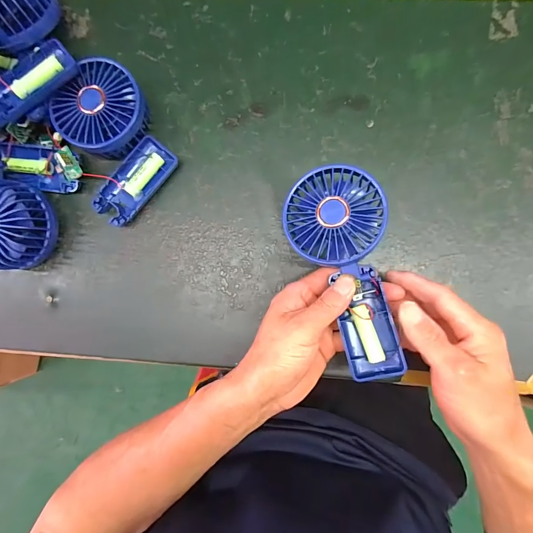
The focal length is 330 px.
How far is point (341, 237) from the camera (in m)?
0.269
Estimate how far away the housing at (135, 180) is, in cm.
34.0
